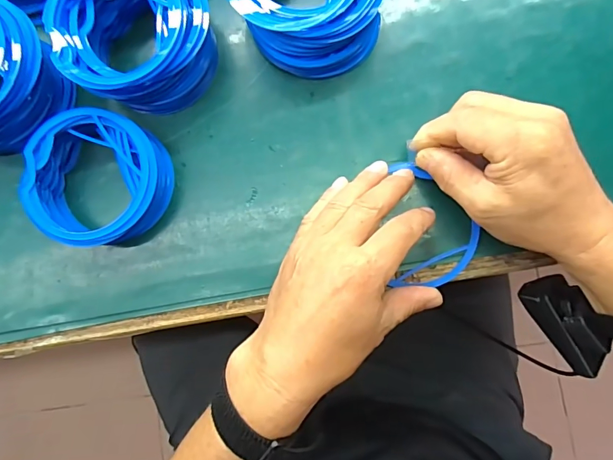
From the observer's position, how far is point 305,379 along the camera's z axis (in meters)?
0.257

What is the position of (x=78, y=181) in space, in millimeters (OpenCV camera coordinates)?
(-184, -39, 336)

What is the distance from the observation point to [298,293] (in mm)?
267

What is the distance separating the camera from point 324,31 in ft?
0.950

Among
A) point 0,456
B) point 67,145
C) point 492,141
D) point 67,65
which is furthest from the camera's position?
point 0,456

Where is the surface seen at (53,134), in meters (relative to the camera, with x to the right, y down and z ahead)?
(-0.187, -0.071, 0.304)

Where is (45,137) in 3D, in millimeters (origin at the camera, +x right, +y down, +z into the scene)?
(-191, -68, 300)

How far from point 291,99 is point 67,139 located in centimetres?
17.5

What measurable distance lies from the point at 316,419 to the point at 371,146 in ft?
0.928

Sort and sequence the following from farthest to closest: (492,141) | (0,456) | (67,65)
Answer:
(0,456) → (67,65) → (492,141)

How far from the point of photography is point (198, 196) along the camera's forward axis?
327 millimetres

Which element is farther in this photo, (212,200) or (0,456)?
(0,456)

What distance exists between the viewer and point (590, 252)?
0.831 ft

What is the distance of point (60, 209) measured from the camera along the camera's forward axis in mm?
324

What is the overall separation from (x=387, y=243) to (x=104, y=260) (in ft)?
0.711

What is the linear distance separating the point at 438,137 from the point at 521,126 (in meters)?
0.051

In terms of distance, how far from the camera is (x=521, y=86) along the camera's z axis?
1.034 feet

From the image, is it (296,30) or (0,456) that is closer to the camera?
(296,30)

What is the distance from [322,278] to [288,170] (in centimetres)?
10.1

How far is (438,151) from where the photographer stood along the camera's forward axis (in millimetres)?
281

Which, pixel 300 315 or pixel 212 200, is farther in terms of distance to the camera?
pixel 212 200

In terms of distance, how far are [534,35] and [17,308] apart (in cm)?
44.9

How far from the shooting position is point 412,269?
0.315 meters
